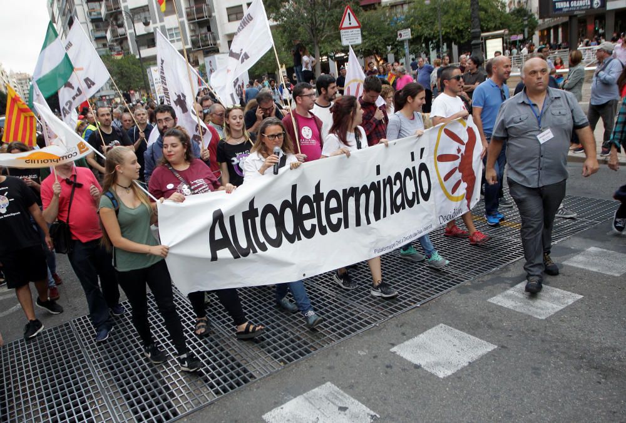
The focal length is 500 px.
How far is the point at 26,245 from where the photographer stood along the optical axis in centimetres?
491

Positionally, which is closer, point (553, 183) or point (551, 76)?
point (553, 183)

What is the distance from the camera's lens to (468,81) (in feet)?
34.6

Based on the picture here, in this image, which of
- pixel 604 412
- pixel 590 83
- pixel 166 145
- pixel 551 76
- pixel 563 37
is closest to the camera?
pixel 604 412

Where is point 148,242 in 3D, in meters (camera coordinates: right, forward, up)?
(-1.26, 3.83, -0.24)

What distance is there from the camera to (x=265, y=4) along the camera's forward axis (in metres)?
35.0

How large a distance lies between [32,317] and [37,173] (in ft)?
7.92

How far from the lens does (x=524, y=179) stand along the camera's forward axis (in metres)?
4.60

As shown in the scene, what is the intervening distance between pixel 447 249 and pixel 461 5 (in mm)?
42644

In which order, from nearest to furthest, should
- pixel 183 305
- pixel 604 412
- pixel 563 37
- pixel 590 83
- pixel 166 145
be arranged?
pixel 604 412
pixel 166 145
pixel 183 305
pixel 590 83
pixel 563 37

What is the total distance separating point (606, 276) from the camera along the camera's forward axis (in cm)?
466

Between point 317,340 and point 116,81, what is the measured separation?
5703cm

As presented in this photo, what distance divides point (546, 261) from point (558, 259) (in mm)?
338

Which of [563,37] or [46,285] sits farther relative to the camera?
[563,37]

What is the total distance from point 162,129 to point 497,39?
27.7m

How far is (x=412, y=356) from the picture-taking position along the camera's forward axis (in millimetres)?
3738

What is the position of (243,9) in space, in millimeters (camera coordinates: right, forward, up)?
(-8961, 64875, 26235)

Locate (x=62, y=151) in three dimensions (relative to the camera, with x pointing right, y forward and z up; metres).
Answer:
(-2.15, 4.30, 0.51)

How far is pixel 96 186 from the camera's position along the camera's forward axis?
193 inches

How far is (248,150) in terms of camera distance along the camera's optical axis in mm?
5320

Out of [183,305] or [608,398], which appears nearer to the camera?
[608,398]

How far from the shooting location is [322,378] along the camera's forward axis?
3.59m

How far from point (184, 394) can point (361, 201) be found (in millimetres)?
2289
